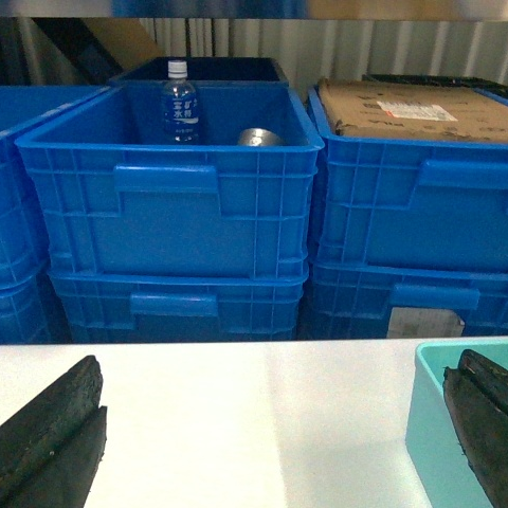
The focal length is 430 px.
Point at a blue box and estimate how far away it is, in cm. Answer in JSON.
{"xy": [134, 203], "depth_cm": 45.7}
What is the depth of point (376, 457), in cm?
36.6
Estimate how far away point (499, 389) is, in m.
0.085
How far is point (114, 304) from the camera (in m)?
0.527
